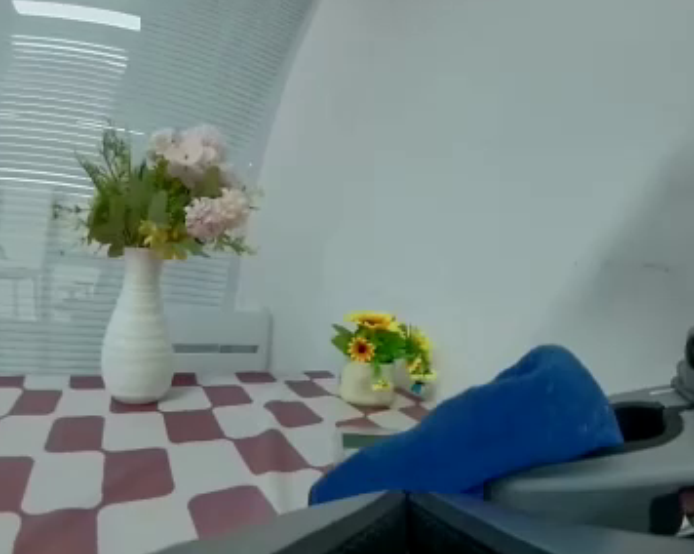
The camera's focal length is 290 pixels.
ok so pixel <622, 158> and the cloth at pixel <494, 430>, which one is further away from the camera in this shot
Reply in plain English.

In terms of distance to the camera, between pixel <622, 158> and the cloth at pixel <494, 430> the larger belongs to pixel <622, 158>.

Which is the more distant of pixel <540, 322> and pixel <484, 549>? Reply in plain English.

In terms of distance to the camera, between pixel <540, 322> and pixel <484, 549> the larger belongs to pixel <540, 322>.

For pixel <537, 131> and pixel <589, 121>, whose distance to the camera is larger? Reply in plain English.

Measured from the camera, the farther of pixel <537, 131> and pixel <589, 121> is pixel <537, 131>.

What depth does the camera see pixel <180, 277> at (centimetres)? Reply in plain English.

The z-distance from the camera to pixel <180, 277> is 81.2 centimeters.

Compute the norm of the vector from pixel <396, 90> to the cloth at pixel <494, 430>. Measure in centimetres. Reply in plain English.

The distance separating pixel <396, 90> and the cloth at pixel <494, 430> is roughly 100.4 centimeters.

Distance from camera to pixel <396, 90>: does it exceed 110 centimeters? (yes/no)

no

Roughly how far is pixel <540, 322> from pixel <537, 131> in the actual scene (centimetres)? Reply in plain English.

The segment joining pixel <540, 322> and pixel <537, 131> has a length of 35.6 centimeters.

